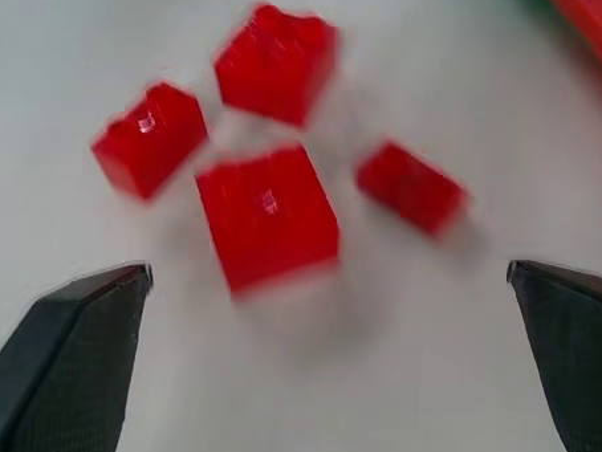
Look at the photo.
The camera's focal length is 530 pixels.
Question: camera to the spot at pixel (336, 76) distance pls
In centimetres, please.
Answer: 20.1 centimetres

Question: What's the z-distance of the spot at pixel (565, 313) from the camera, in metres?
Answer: 0.082 metres

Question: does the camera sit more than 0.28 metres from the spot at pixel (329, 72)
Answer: no

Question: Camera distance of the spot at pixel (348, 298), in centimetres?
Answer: 15.3 centimetres

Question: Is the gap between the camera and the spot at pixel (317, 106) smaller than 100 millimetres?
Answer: no

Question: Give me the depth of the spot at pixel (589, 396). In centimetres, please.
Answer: 7.5 centimetres

